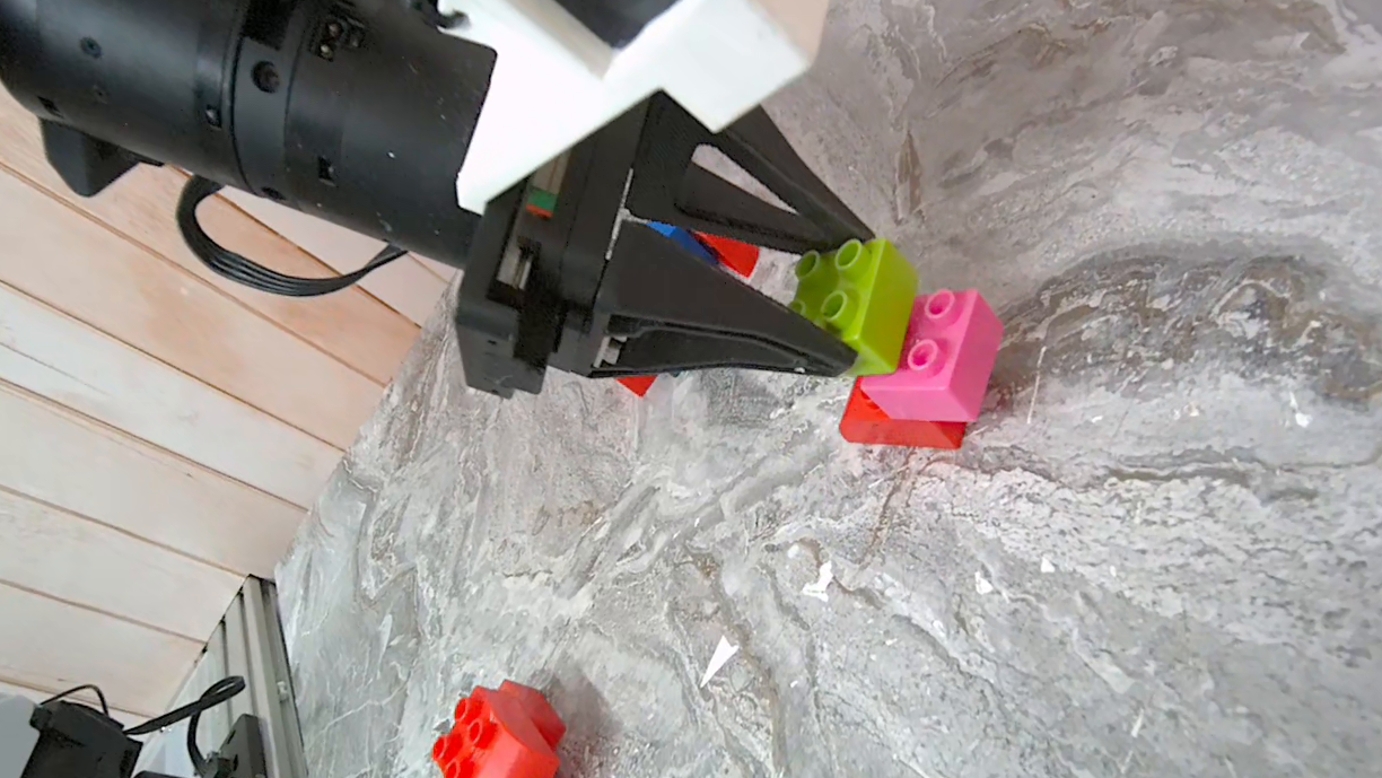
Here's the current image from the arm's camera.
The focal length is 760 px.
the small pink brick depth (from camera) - 22.0 cm.
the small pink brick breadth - 2.9 cm.
